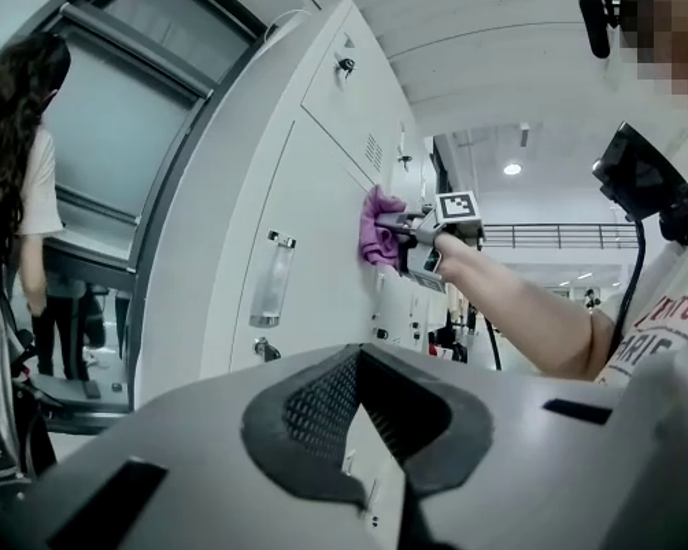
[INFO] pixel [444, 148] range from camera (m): 4.048
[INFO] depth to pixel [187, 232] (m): 0.281
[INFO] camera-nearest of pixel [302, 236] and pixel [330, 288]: pixel [302, 236]
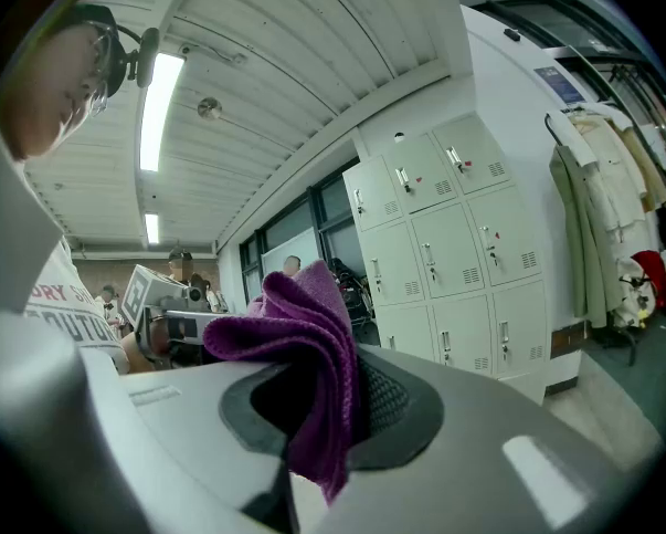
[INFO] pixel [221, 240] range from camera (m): 3.913
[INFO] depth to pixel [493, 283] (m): 0.594
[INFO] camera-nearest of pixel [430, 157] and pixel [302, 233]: pixel [430, 157]
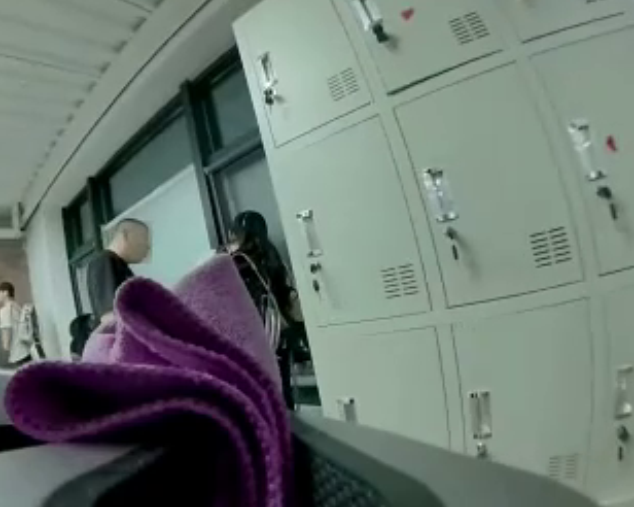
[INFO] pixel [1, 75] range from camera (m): 1.327
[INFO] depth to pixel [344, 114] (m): 0.691
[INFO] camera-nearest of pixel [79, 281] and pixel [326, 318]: pixel [326, 318]
